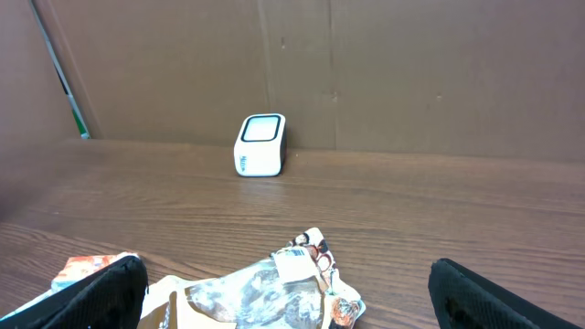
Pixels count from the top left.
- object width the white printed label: 38 millimeters.
